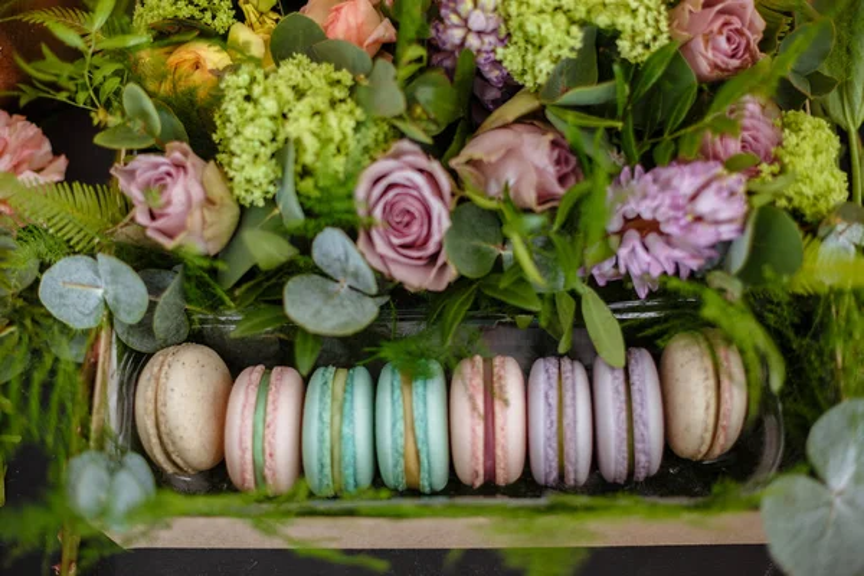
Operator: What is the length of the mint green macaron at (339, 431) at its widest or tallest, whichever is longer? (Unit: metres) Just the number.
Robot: 0.044
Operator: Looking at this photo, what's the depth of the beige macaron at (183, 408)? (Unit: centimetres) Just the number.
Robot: 41.0
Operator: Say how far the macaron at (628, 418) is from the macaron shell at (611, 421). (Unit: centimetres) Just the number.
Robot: 0.7
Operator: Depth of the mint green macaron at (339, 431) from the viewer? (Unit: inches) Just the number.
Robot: 16.2
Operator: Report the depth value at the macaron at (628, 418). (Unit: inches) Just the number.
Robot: 16.2
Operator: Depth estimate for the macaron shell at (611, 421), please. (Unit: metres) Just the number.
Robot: 0.408
